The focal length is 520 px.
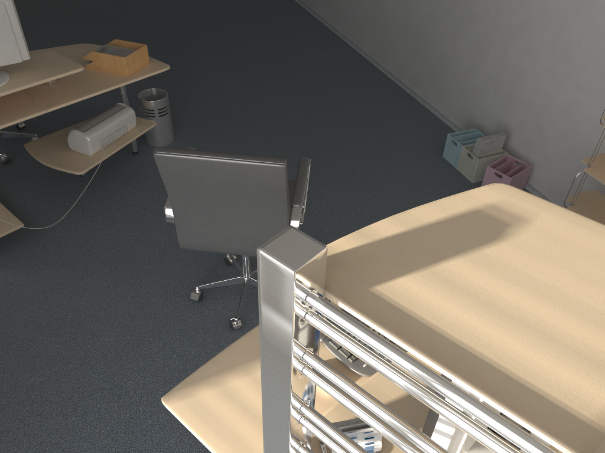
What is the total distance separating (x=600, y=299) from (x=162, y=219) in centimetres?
277

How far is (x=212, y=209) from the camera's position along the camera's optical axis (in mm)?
2130

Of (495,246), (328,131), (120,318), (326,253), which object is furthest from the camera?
(328,131)

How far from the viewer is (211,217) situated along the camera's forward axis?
7.11 feet

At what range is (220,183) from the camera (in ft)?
6.52

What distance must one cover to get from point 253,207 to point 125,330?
3.33ft

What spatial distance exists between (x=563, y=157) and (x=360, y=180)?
129 centimetres

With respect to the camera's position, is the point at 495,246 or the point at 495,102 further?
the point at 495,102

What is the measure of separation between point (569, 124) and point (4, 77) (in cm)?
319

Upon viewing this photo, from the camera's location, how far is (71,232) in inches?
123

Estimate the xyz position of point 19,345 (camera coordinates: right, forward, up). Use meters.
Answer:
(-1.34, 2.49, -0.57)

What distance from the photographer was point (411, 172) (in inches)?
147

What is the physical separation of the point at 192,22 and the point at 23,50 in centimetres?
359

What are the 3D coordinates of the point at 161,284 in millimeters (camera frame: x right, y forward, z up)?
(-759, 2822, -310)

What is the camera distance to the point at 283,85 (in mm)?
4773

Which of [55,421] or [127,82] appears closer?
[55,421]

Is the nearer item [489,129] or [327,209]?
[327,209]

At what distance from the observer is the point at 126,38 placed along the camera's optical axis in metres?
5.56

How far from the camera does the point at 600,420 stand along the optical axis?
65 cm

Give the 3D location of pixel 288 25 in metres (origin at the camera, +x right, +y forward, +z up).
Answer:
(-0.17, 6.01, 2.31)

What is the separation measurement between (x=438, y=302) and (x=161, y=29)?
5782 mm

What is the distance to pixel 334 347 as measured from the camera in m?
1.61

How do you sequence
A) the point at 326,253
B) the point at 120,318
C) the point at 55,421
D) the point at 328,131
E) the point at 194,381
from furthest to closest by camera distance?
the point at 328,131, the point at 120,318, the point at 55,421, the point at 194,381, the point at 326,253
